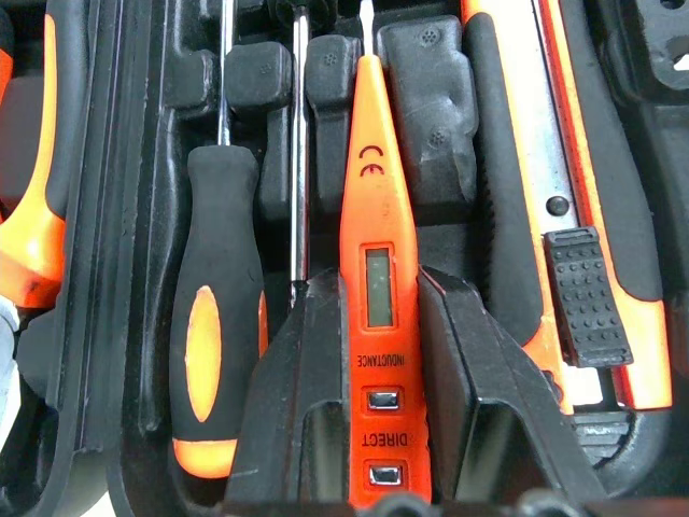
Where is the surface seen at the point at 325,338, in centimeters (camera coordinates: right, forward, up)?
(-0.3, 7.1, -1.3)

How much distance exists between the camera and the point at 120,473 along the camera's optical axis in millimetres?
91

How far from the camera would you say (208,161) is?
0.348ft

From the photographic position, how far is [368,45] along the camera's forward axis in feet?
0.38

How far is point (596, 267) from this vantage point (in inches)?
3.67

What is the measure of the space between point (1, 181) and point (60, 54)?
0.128 ft

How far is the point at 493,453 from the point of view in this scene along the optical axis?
62 mm

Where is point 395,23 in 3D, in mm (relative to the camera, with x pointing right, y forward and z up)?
(15, 120, 67)

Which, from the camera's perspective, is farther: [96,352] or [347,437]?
[96,352]

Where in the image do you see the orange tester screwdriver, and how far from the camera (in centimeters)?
(375, 268), 9.1 centimeters

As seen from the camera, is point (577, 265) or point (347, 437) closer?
point (347, 437)

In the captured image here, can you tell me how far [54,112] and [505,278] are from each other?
4.87 inches

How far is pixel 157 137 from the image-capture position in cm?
11.0

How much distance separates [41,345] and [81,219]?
0.106 feet

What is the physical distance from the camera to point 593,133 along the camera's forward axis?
98 millimetres

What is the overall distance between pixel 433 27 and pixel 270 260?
72 millimetres

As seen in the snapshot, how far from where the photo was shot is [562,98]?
0.335 feet
